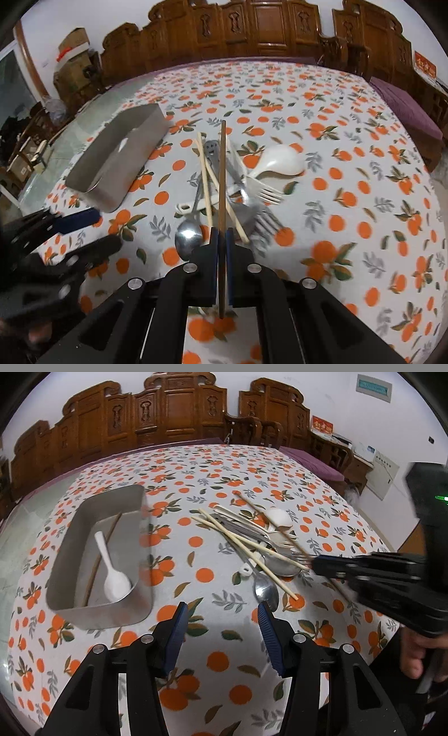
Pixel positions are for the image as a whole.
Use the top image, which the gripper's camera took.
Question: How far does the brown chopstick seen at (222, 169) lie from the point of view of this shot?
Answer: The brown chopstick seen at (222, 169) sits about 15.1 centimetres away.

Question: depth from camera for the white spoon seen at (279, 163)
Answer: Roughly 19.8 centimetres from the viewpoint.

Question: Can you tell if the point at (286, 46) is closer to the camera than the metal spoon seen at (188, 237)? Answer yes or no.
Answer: No

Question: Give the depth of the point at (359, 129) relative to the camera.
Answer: The depth is 24.3 centimetres.

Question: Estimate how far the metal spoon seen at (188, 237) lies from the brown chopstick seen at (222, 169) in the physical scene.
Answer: About 8.4 centimetres.

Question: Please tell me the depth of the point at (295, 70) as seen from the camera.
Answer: 44.3 centimetres from the camera.

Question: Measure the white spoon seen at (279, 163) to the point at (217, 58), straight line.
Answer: It's about 125.3 centimetres.

